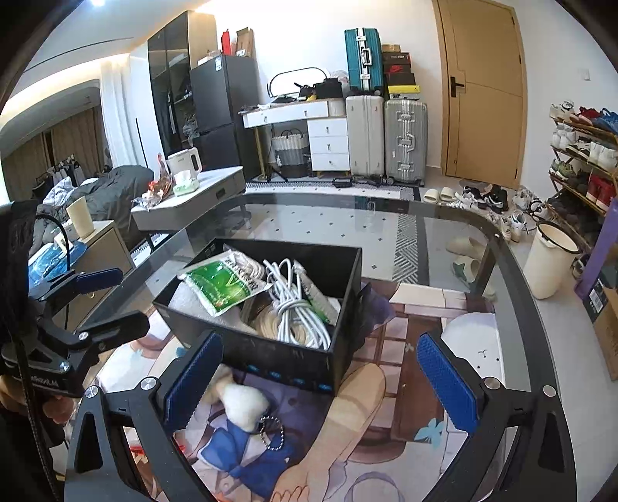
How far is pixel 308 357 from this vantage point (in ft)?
0.480

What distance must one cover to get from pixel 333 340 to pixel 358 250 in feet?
0.336

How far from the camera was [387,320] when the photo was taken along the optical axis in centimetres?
24.5

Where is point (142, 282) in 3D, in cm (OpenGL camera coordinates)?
(-32.7, -2.7, -34.5)

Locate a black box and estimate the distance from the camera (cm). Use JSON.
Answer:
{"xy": [270, 359], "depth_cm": 16.5}

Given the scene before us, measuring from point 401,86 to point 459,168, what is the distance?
40.49 inches

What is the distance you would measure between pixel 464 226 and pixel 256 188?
199.6 cm

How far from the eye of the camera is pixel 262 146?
2230mm

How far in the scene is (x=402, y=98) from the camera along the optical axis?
1446mm

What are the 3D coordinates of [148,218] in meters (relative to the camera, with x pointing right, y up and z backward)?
(-0.971, 0.281, -1.063)

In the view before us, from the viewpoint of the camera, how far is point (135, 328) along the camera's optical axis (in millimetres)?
114

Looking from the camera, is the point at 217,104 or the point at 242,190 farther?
the point at 217,104

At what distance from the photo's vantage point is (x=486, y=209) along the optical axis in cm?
136.9

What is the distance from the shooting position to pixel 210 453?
13.7cm

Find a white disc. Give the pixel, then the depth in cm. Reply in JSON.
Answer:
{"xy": [475, 344], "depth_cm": 20.2}

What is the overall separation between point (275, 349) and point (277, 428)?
78mm

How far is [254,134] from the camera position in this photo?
212.0 cm

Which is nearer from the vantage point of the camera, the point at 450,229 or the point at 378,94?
the point at 450,229

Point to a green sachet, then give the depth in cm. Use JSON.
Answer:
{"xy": [222, 284], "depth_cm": 20.7}

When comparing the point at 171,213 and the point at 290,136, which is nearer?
the point at 171,213
